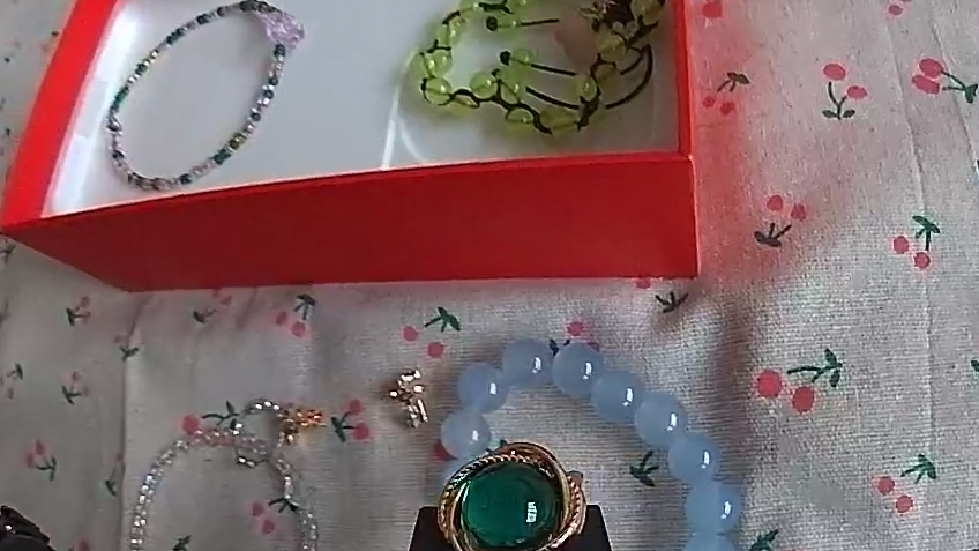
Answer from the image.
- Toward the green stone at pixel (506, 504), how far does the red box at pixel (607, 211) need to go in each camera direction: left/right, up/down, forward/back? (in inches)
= 0.7 left / 1.9 down / 1.0 back
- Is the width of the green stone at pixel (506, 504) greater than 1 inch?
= no
